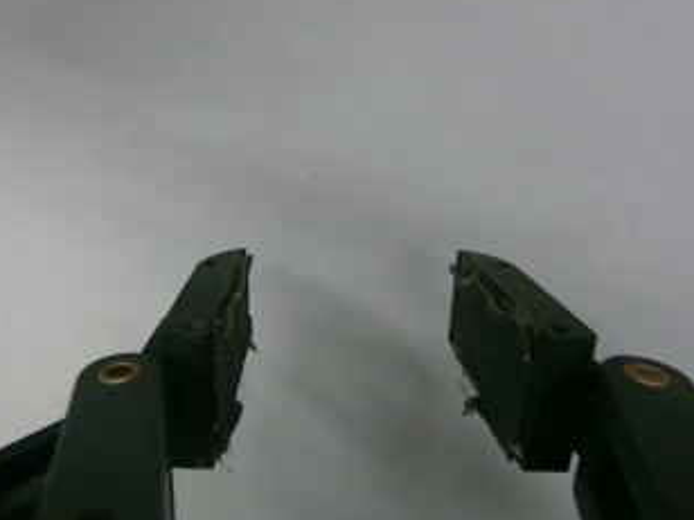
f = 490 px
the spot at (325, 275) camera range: 13.2 centimeters.
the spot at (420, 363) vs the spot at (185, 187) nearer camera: The spot at (420, 363).
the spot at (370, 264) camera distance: 13.3 centimeters.
